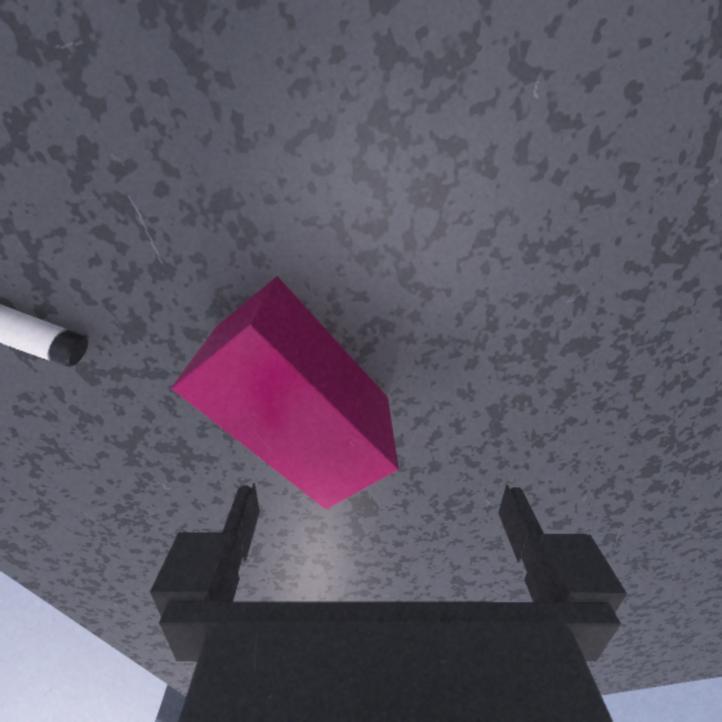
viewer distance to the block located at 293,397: 5.7 inches
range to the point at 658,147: 6.1 inches
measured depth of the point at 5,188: 6.1 inches
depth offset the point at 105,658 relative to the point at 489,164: 15.6 inches
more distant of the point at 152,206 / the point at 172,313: the point at 172,313
